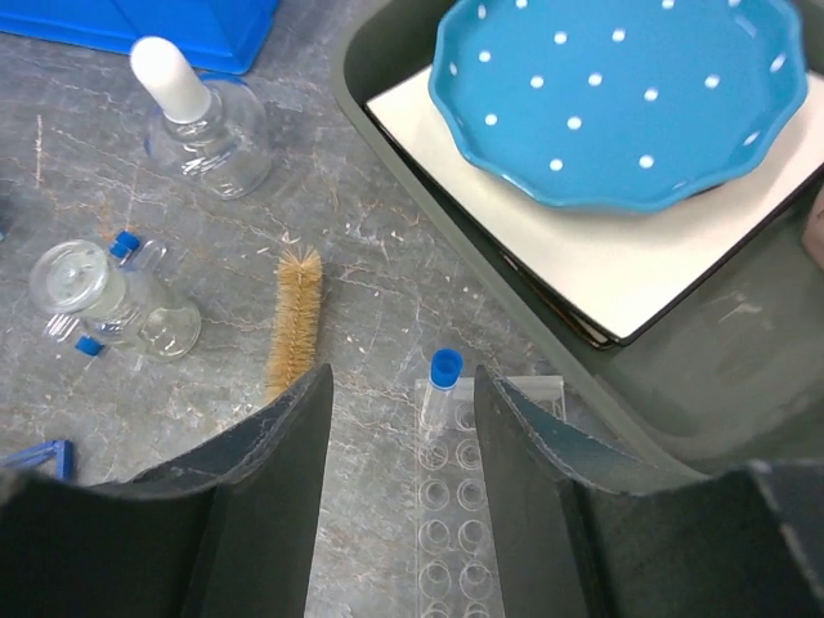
Prompt: Suppose the dotted plate at (618,90) gets bumped leftward in the photo. Does that move it toward the centre?
Response: yes

Prompt: If an object at the centre and the dotted plate at (618,90) were listed from right to left, would the dotted plate at (618,90) be listed before or after the centre object?
Response: before

